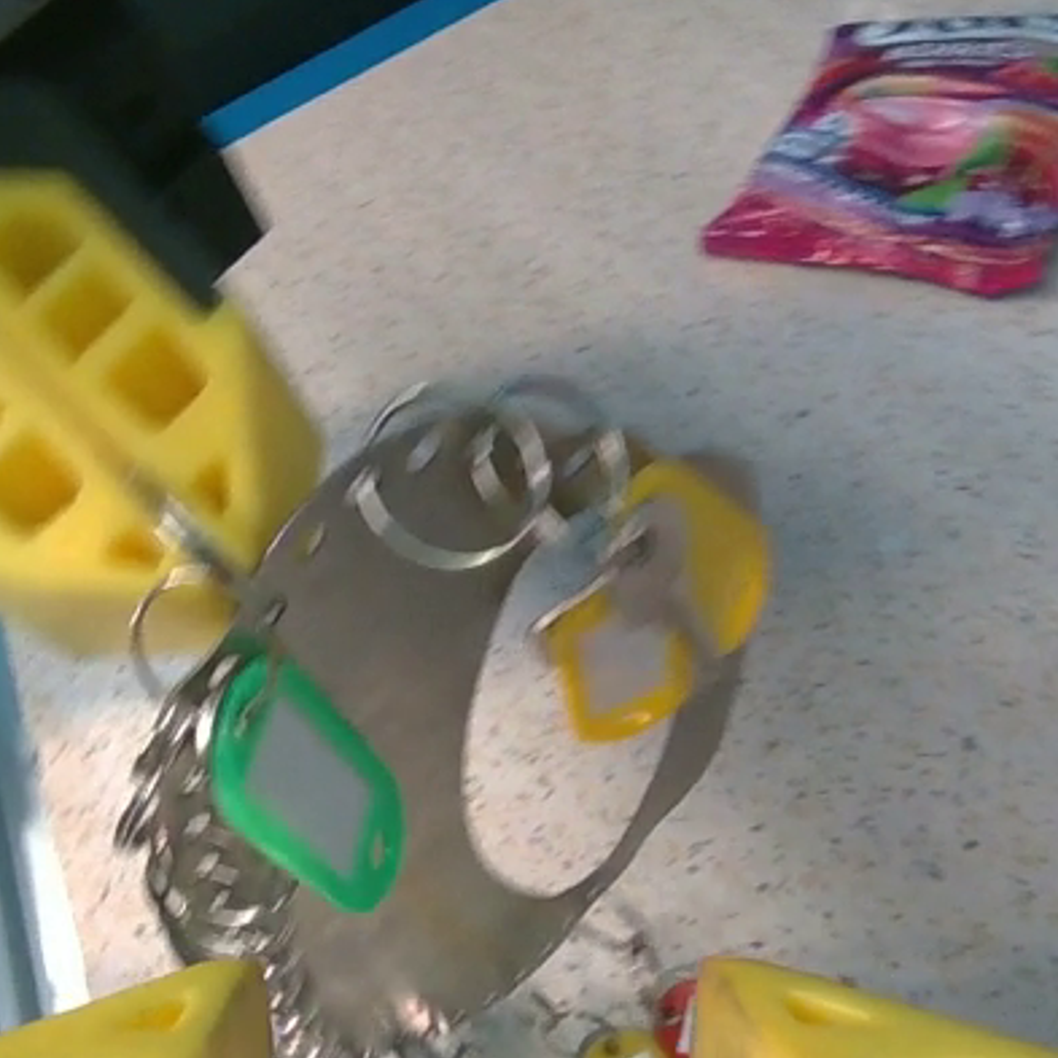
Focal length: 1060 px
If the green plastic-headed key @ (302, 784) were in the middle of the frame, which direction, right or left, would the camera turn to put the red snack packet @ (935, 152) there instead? right
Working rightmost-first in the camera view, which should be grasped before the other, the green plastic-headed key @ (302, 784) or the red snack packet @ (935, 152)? the red snack packet
